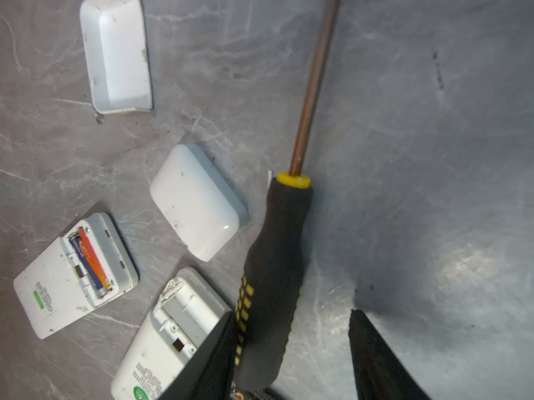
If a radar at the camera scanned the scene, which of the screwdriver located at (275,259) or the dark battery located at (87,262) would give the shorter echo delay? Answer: the screwdriver
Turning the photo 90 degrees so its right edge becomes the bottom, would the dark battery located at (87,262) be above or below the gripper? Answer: above
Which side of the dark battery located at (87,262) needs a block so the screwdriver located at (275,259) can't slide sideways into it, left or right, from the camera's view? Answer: right
